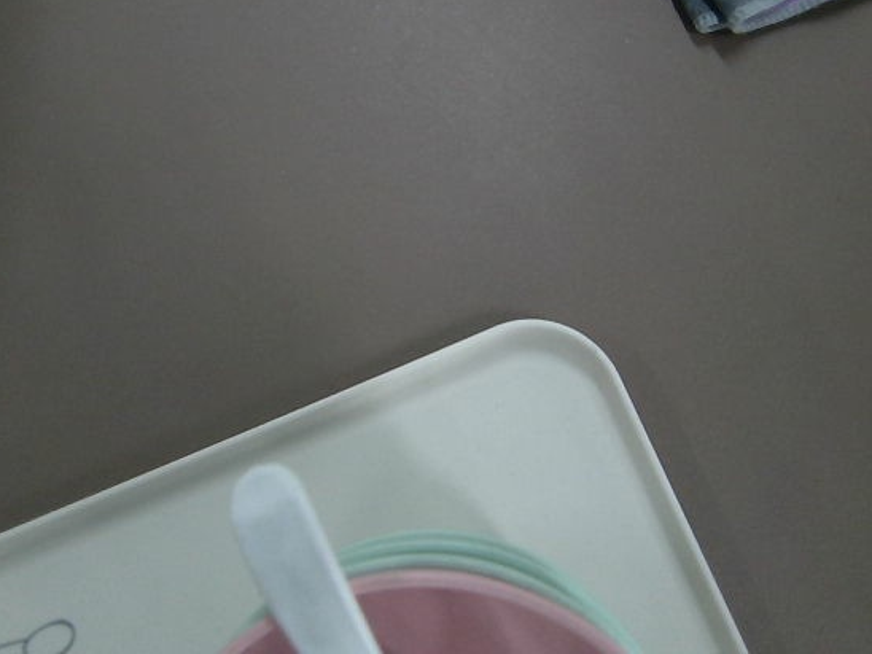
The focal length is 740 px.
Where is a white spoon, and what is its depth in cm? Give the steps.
Position in the image: (284, 543)
Edges: (261, 586), (332, 553)
Apparent size = √((332 - 261)² + (586 - 553)²) = 78 px
Real size ≈ 2.2 cm
Distance = focal length · real size / apparent size = 740 · 2.2 / 78 = 20.9 cm
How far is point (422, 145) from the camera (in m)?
0.31
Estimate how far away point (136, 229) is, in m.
0.30
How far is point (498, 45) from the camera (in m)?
0.32
